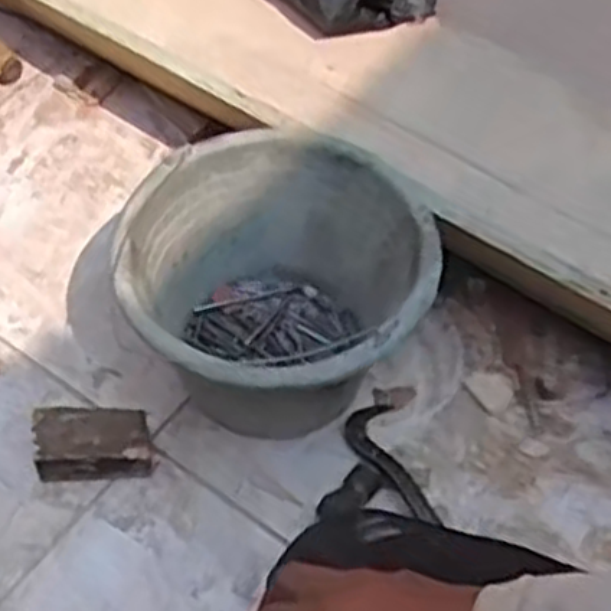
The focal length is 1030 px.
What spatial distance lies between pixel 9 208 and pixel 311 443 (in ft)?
1.271

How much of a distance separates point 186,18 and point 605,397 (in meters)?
0.571

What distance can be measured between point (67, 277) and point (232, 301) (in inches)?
6.10

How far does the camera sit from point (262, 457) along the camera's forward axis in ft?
2.809

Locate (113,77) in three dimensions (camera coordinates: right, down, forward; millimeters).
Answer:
(-210, -250, 1104)

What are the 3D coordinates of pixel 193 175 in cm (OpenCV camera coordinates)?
(-9.2, -10.7, 83.6)

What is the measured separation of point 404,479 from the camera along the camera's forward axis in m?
0.827

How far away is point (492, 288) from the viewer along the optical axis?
941 millimetres

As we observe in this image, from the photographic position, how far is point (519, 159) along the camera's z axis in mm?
960

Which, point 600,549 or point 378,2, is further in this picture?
point 378,2

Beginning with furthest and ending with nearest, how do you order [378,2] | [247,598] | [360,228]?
[378,2], [360,228], [247,598]

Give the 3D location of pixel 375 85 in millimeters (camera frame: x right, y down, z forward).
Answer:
(69, -218, 1015)

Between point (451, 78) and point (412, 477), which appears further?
point (451, 78)

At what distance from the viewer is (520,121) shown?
0.977 metres

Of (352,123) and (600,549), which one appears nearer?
(600,549)

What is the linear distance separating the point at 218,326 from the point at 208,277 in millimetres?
84

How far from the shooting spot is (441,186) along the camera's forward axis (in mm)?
988

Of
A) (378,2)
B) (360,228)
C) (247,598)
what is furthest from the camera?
(378,2)

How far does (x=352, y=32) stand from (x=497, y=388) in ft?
1.235

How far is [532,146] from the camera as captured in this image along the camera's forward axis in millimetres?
960

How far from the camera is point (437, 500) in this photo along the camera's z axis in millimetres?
836

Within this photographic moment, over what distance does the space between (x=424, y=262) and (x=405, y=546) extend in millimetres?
233

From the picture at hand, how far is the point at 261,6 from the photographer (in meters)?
1.041
